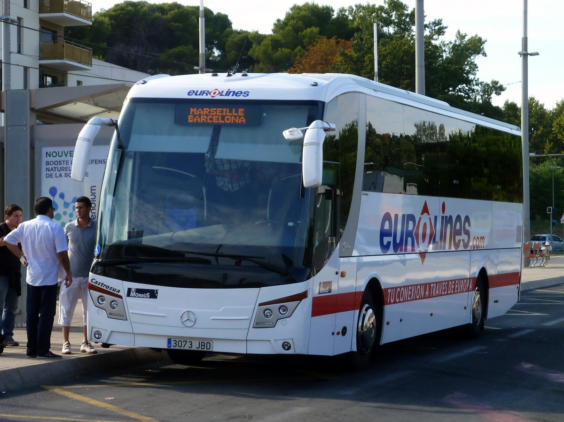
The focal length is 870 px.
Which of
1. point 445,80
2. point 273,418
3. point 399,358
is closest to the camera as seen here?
point 273,418

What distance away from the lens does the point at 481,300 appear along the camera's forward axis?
48.2 ft

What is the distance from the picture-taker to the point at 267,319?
852cm

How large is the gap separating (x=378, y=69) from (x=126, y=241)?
158 ft

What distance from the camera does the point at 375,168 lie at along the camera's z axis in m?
10.6

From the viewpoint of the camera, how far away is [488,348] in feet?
42.6

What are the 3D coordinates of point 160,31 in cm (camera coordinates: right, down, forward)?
(-1020, -1502, 7306)

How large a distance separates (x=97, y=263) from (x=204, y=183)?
1.41 m

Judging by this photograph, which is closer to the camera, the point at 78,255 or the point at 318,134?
the point at 318,134

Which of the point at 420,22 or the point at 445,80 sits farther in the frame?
the point at 445,80

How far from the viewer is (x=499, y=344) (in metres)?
13.4

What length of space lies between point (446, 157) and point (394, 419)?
6.33 m

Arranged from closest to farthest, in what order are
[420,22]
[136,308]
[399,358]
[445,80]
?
[136,308]
[399,358]
[420,22]
[445,80]

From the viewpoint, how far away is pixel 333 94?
9.40 metres

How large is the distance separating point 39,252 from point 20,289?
164 cm

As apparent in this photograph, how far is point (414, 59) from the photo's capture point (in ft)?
183

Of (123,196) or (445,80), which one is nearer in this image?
(123,196)

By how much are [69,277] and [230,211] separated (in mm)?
2254

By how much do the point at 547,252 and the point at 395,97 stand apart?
96.7 ft

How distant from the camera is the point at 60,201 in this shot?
13.2 meters

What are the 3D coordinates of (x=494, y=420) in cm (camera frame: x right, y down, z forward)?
(184, 182, 757)

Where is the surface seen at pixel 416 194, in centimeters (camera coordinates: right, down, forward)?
(181, -23, 1179)

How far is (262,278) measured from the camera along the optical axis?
27.9ft
